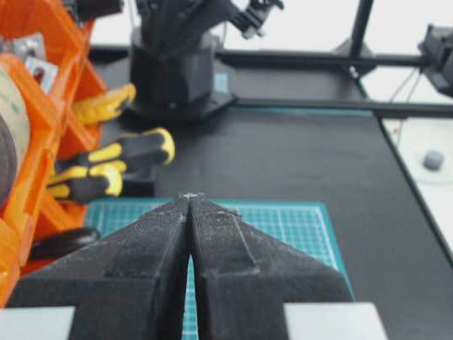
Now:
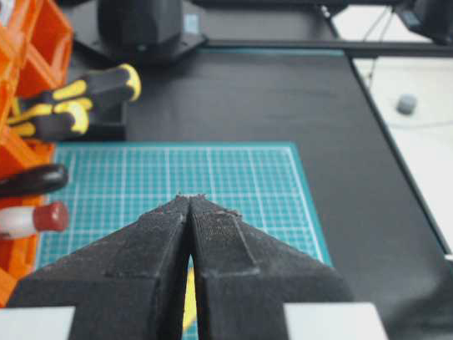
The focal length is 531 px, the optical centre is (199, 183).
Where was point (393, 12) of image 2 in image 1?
[421, 73]
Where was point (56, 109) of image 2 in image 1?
[91, 171]
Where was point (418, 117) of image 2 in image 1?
[445, 172]
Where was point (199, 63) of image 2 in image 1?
[229, 121]
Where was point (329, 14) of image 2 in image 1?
[358, 75]
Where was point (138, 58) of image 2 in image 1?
[169, 116]
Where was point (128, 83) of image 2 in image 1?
[163, 147]
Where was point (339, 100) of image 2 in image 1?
[369, 161]
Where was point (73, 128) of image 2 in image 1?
[107, 190]
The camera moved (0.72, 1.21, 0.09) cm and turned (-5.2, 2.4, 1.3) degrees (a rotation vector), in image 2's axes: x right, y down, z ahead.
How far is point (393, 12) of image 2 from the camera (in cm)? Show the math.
In image 1: (421, 73)
Lens distortion: small
With the camera's turn undone = (421, 73) rotated by (5.2, -2.4, -1.3) degrees = (397, 19)
Disparity in y = 19 - 12 = 7 px, too small to triangulate
Depth by eye ≈ 91.1 cm
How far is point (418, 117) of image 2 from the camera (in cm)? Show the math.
In image 1: (445, 172)
Lens distortion: small
With the camera's turn undone = (445, 172) rotated by (5.2, -2.4, -1.3) degrees = (419, 119)
Disparity in y = 119 - 117 = 2 px, too small to triangulate
Depth by eye ≈ 178.0 cm
